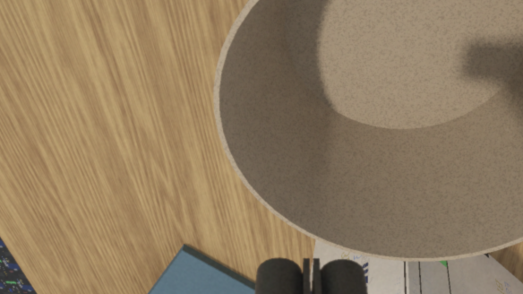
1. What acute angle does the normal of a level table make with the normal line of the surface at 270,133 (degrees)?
83°
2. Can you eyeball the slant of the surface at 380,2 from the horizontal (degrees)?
0°
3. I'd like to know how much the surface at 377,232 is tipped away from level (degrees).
87°
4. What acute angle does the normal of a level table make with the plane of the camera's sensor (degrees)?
49°
